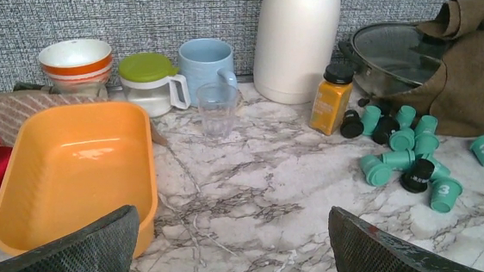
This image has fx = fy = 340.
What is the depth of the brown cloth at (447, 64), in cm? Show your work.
Real size: about 21.5 cm
Opposite edges: (447, 2), (447, 134)
Size in the image = 134 - 2 = 132 px
Depth = focal length * real size / size in the image = 340 * 21.5 / 132 = 55.4 cm
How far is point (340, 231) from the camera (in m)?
0.133
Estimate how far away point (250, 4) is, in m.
0.636
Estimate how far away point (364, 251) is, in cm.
10.7
